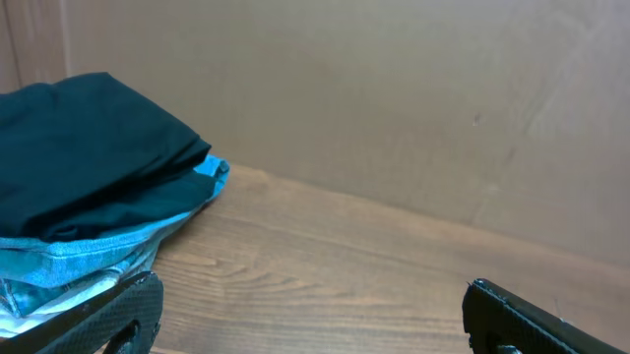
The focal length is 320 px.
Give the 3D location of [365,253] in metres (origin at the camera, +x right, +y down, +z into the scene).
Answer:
(0.078, 0.118, 0.506)

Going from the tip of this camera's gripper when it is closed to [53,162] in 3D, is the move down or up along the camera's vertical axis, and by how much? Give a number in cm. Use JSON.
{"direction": "up", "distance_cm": 4.7}

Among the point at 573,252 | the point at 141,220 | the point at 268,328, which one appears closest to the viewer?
the point at 141,220

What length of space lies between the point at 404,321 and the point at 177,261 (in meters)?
0.30

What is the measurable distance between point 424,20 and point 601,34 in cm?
28.9

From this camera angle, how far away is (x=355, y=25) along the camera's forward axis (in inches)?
19.81

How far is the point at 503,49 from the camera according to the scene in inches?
20.43

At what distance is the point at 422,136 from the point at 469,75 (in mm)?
126

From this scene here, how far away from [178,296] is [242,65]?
14.61 inches

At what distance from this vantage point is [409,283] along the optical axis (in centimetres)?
47.3

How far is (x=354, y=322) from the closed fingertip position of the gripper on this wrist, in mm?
329

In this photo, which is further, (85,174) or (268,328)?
(268,328)

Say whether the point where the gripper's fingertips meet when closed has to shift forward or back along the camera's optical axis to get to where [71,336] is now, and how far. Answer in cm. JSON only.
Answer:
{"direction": "back", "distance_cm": 3.4}

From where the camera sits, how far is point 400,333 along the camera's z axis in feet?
1.28

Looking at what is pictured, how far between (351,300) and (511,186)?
1.428 ft

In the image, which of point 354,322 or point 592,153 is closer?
point 354,322

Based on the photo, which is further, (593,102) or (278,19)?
(593,102)

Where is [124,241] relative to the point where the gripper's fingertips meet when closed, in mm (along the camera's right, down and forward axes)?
(-175, 24, 195)

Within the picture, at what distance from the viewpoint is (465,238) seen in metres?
0.63

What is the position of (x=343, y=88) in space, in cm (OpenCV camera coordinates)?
(4.6, -15.5, 55.2)

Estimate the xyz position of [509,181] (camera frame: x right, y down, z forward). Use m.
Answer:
(0.385, 0.006, 0.633)

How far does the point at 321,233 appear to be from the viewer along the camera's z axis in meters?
0.52

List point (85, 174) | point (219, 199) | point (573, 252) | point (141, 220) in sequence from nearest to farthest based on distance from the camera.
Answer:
1. point (85, 174)
2. point (141, 220)
3. point (219, 199)
4. point (573, 252)

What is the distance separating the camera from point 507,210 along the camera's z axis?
66.5cm

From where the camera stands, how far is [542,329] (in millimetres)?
64

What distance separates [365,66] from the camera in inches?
21.01

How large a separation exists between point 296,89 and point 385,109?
0.16m
